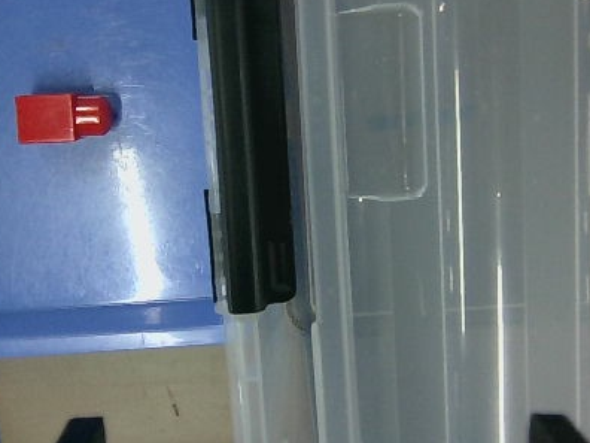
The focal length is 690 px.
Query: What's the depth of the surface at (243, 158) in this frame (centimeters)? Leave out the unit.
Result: 30.3
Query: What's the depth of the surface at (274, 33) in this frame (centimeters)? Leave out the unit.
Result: 30.1
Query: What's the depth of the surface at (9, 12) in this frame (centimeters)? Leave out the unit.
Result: 45.1
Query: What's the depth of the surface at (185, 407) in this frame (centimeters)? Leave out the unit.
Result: 51.5
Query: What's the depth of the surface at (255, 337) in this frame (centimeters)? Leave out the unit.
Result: 32.2
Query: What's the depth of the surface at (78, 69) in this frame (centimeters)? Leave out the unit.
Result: 46.1
